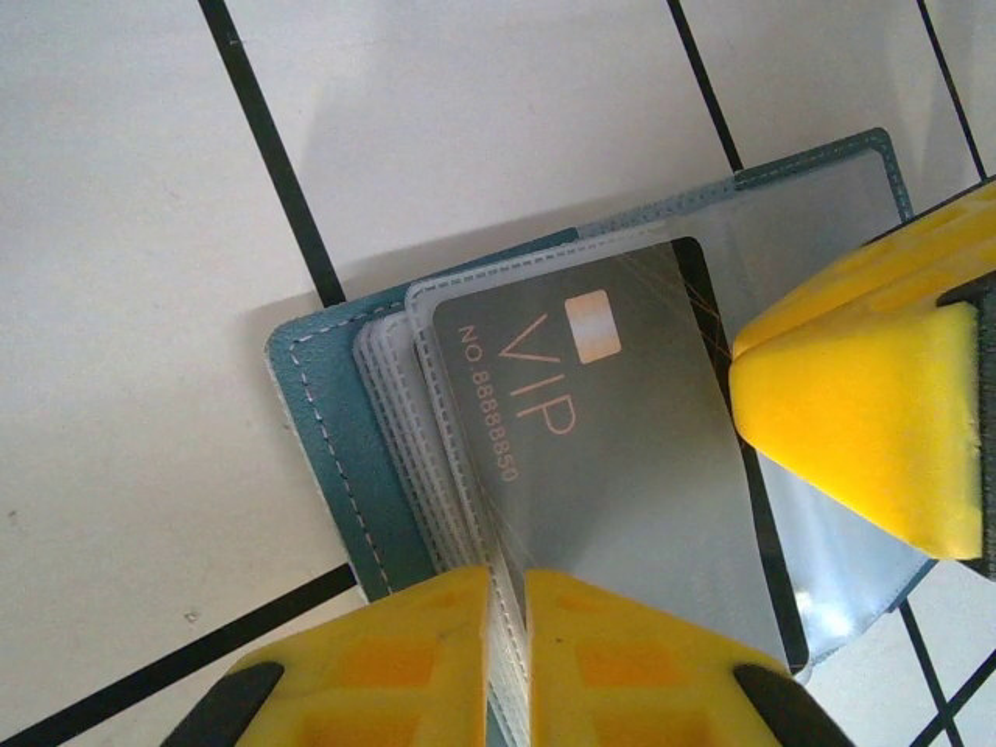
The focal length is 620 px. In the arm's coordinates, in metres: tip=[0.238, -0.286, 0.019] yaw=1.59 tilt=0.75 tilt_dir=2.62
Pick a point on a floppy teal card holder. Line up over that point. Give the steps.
Floppy teal card holder: pixel (327, 436)
Going straight down, the gripper lands at: (473, 588)
Gap right in the image ~ -0.027 m
Gap up in the image ~ 0.025 m
Image right, in the arm's axes = (cos(yaw), sin(yaw)) = (cos(1.59), sin(1.59)) = (-0.019, 1.000)
Image up, in the arm's axes = (-sin(yaw), cos(yaw)) = (-1.000, -0.019)
Move = gap right * image right + gap up * image up = -0.027 * (-0.019, 1.000) + 0.025 * (-1.000, -0.019) = (-0.024, -0.027) m
Target = tip + move = (0.238, -0.286) + (-0.024, -0.027) = (0.214, -0.313) m
Distance to move = sqrt((-0.024)**2 + (-0.027)**2) = 0.036 m
Lined up before the move (within 0.02 m)? 0.036 >= 0.02, so no
